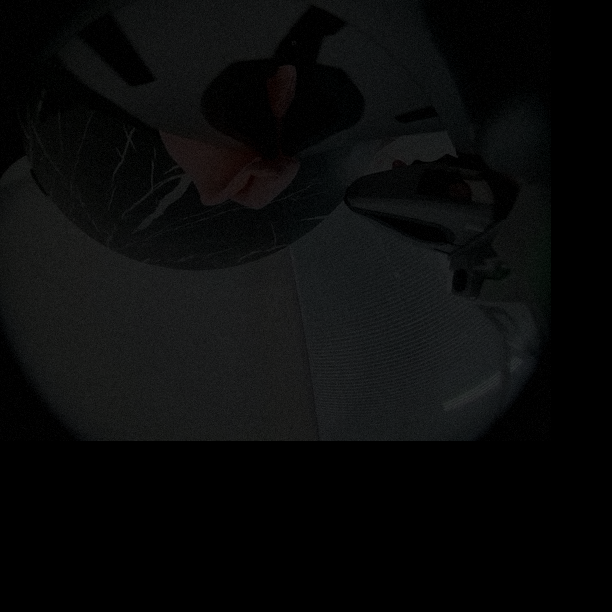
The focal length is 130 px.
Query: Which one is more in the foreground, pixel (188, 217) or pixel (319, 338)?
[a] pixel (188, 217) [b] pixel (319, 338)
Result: a
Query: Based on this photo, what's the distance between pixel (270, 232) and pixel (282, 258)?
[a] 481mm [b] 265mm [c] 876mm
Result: c
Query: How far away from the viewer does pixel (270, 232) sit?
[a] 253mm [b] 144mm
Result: a
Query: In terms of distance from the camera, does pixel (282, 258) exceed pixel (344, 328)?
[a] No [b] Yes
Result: b
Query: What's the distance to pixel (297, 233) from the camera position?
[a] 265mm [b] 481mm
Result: a
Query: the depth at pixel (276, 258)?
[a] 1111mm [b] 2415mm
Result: a
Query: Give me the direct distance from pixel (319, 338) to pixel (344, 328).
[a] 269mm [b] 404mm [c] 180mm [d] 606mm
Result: c
